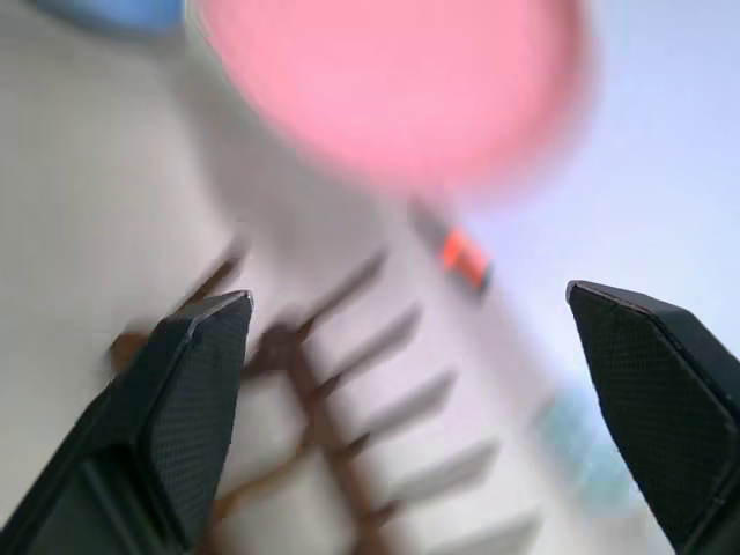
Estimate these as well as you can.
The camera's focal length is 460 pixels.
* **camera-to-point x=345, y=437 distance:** 28cm.
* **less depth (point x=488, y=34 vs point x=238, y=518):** Point x=238, y=518.
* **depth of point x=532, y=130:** 25cm.
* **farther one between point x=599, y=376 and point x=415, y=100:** Point x=415, y=100.
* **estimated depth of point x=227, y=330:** 9cm.
